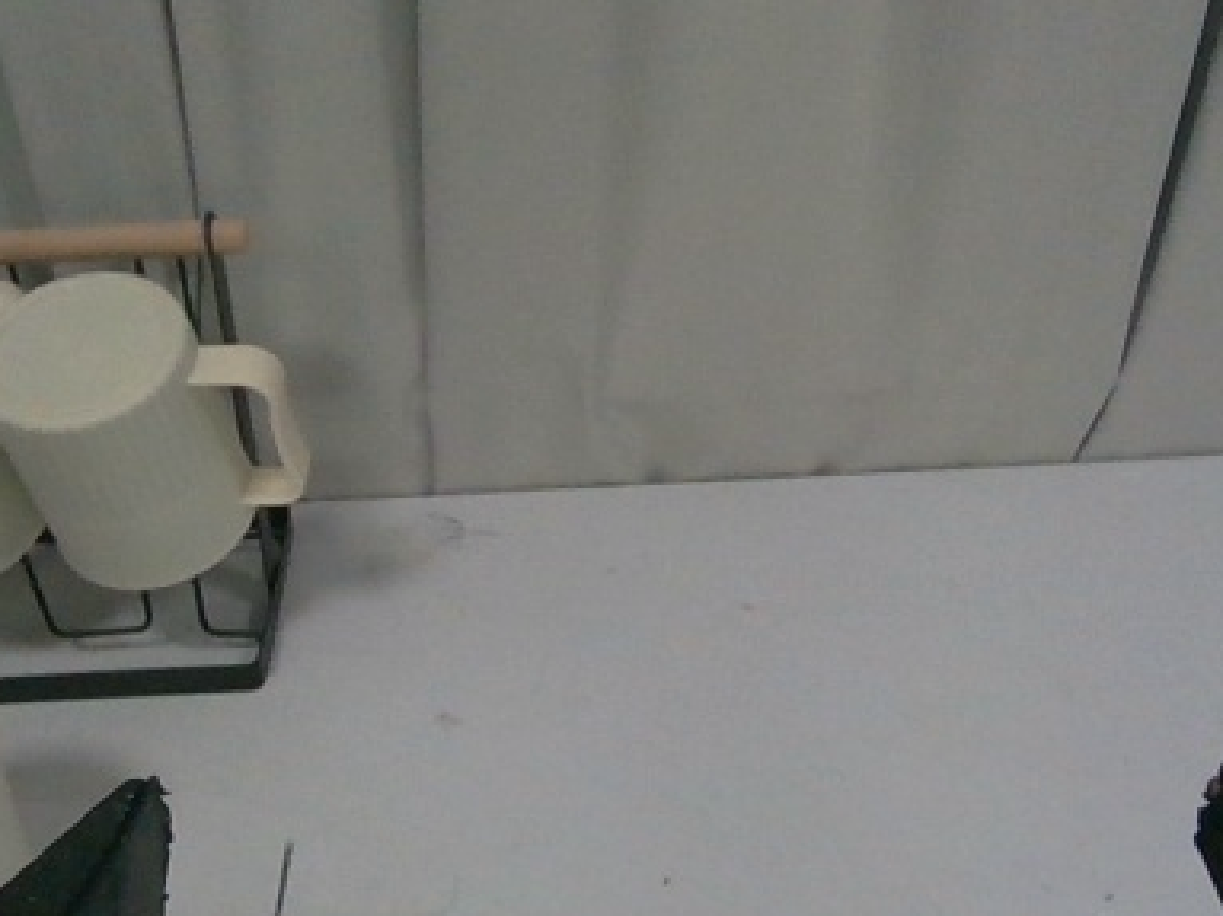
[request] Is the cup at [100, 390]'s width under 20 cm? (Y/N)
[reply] Y
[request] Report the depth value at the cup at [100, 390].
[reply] ~42.2 cm
